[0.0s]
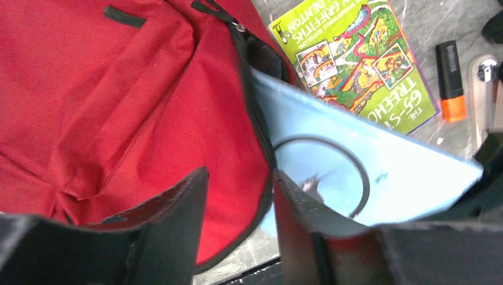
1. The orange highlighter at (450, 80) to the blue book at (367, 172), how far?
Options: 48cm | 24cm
24cm
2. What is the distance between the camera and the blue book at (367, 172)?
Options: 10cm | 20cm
20cm
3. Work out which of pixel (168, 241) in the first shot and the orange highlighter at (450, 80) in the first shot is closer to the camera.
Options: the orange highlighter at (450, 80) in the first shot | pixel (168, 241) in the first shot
pixel (168, 241) in the first shot
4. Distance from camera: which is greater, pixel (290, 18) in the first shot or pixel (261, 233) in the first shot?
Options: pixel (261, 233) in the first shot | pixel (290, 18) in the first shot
pixel (261, 233) in the first shot
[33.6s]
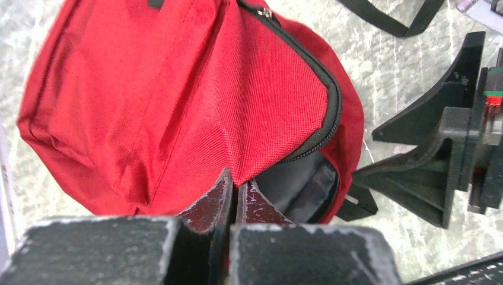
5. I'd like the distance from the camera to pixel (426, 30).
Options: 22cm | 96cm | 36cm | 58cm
36cm
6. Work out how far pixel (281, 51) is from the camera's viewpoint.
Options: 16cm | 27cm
16cm
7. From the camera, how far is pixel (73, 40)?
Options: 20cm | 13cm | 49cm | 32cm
32cm
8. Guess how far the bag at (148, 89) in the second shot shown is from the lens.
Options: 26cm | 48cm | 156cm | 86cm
26cm
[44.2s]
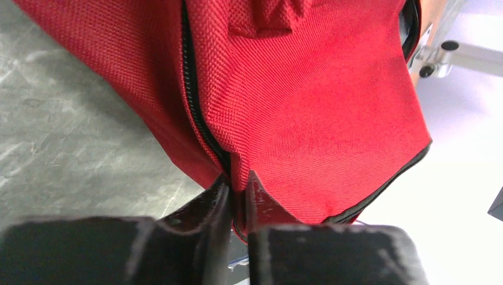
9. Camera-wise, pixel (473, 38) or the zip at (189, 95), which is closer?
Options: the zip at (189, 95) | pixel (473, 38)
the zip at (189, 95)
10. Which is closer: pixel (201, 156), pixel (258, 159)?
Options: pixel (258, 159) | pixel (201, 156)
pixel (201, 156)
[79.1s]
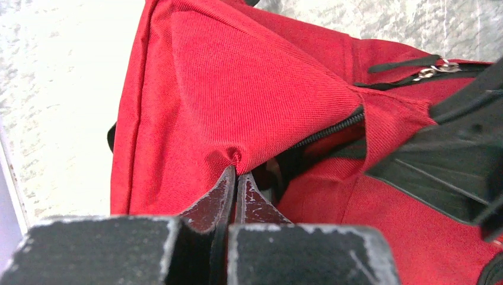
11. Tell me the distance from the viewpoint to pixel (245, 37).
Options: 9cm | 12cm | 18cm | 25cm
18cm
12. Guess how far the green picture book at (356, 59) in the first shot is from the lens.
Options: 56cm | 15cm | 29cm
29cm
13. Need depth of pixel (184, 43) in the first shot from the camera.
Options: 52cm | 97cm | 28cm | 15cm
28cm
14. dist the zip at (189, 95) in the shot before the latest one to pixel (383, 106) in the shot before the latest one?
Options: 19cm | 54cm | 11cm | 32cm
19cm
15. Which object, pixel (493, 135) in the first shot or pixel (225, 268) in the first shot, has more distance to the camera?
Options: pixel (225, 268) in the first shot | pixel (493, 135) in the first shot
pixel (225, 268) in the first shot
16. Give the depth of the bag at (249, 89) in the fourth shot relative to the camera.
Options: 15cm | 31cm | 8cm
15cm
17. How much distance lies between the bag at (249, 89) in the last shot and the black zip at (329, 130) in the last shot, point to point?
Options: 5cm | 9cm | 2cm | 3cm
5cm
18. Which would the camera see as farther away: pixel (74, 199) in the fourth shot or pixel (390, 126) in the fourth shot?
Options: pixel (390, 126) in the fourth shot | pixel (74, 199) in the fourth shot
pixel (74, 199) in the fourth shot
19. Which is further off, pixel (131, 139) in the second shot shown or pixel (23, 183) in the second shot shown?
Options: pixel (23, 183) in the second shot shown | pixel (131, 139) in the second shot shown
pixel (23, 183) in the second shot shown
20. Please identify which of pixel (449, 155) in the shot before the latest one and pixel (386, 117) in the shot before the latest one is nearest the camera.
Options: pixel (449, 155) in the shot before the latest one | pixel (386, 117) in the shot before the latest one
pixel (386, 117) in the shot before the latest one
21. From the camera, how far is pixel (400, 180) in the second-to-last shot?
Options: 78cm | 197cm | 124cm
78cm
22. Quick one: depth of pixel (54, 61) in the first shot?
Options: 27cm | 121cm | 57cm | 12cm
27cm
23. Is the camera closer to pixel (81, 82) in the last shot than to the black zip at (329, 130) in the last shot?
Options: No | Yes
No
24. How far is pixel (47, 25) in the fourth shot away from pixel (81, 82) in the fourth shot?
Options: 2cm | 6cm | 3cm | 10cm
10cm
